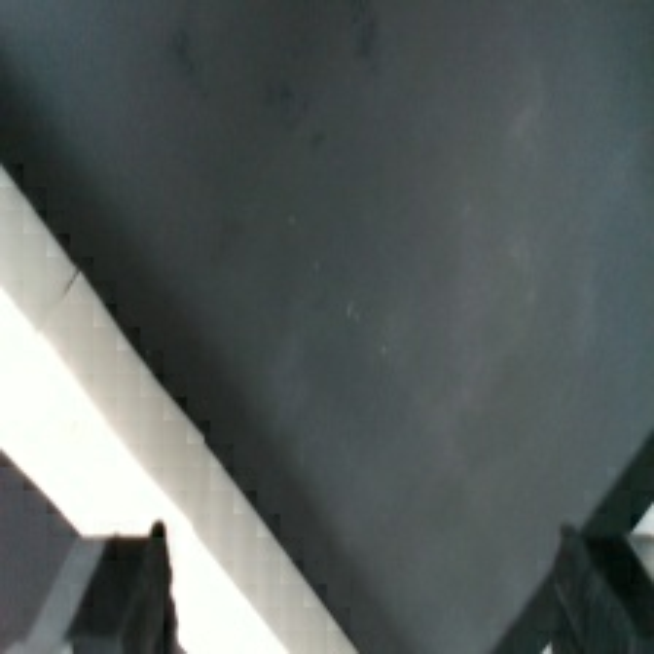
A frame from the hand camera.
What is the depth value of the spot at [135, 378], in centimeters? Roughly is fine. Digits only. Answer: 15
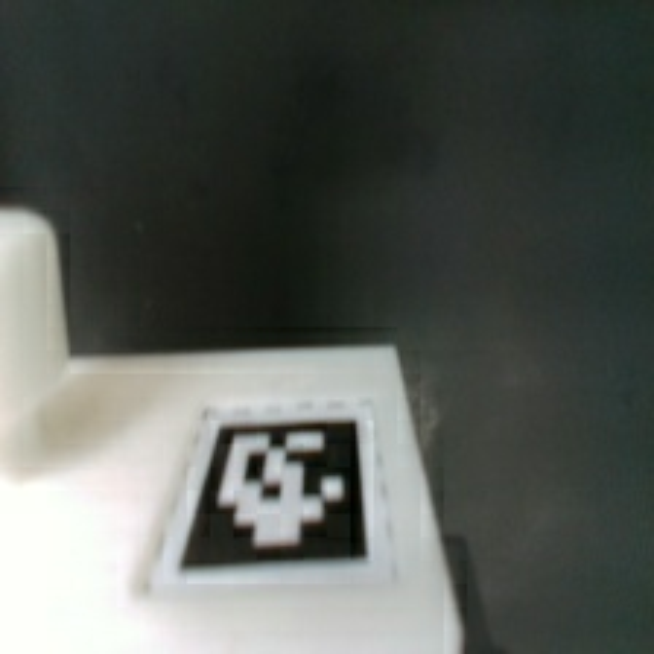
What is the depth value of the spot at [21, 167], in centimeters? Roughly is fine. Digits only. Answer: 12
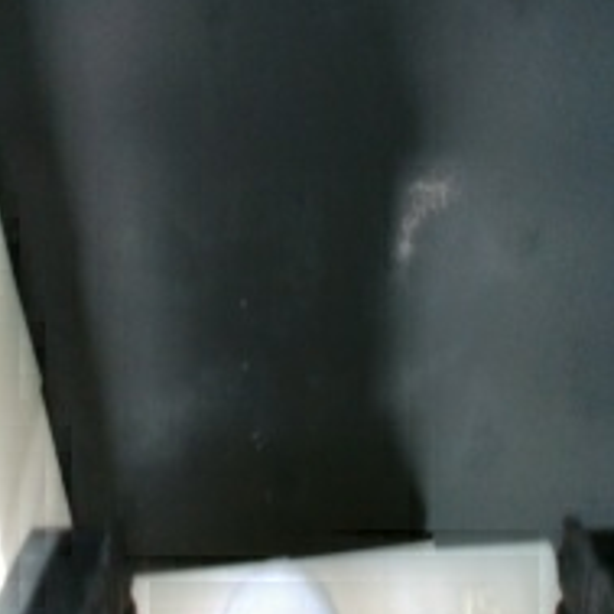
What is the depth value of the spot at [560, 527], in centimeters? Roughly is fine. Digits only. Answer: 18
